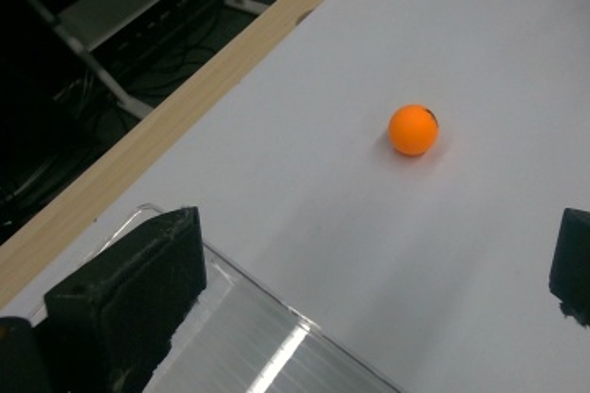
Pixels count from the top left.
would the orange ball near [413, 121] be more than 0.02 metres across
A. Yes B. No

A.

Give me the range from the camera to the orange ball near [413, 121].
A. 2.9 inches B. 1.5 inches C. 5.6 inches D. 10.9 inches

D.

